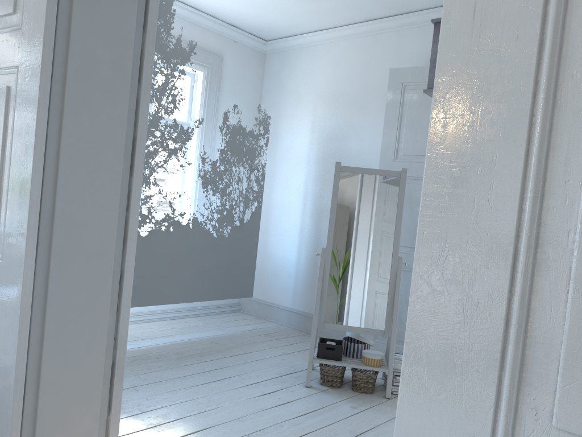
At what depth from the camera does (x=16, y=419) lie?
60.6 inches

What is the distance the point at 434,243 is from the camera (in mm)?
631

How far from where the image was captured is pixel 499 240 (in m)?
0.58

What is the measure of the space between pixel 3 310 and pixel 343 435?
1.77 metres

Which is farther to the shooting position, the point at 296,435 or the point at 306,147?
the point at 306,147

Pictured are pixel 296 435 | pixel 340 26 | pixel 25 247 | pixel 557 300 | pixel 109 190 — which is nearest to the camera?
pixel 557 300

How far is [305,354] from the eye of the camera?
4.02 metres

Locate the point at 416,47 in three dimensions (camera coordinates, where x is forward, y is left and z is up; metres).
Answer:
(4.13, -1.03, 1.48)

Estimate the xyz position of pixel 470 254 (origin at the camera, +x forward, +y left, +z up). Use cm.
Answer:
(60, -21, -3)

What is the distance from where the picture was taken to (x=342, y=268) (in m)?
3.42

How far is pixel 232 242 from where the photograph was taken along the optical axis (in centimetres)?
451

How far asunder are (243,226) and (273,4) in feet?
6.27

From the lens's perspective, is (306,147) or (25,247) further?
(306,147)

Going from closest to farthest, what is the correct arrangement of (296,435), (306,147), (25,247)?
(25,247) → (296,435) → (306,147)

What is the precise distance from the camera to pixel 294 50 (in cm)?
503

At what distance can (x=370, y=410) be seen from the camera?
9.82 ft

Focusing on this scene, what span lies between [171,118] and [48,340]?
132 inches

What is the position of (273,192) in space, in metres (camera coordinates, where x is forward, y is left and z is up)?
(5.14, 0.18, 0.36)

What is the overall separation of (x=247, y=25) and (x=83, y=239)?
12.1 ft

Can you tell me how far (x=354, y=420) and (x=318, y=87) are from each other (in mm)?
3127

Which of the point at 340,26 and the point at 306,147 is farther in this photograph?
the point at 306,147

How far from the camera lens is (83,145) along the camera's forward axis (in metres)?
1.60

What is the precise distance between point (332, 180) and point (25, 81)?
3338 millimetres
